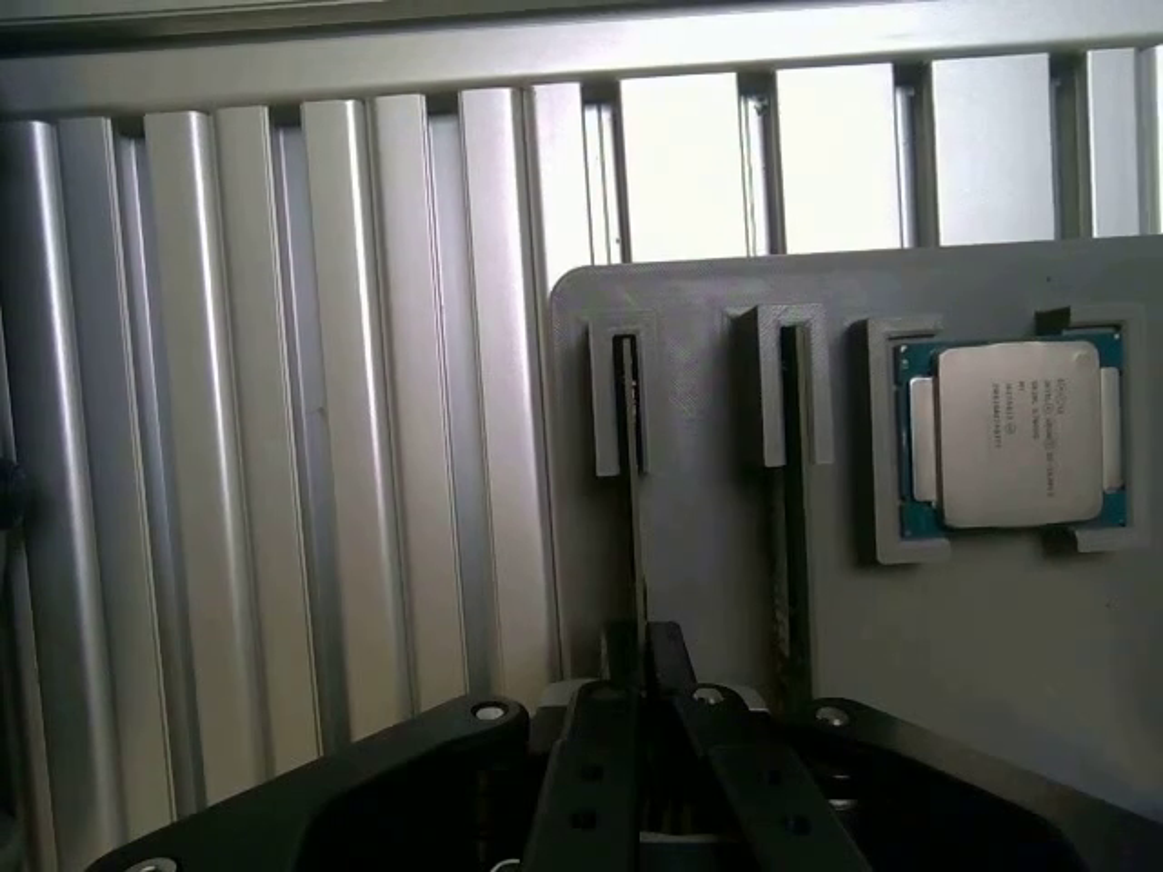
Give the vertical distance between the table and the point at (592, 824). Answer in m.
0.108 meters
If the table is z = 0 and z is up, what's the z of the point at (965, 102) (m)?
0.000 meters
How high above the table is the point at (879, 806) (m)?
0.090 meters
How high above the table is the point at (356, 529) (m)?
0.000 meters
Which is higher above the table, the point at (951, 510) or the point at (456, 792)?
the point at (456, 792)
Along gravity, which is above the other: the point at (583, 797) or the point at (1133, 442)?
the point at (583, 797)
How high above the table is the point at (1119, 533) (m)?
0.018 meters
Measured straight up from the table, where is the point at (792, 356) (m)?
0.031 meters
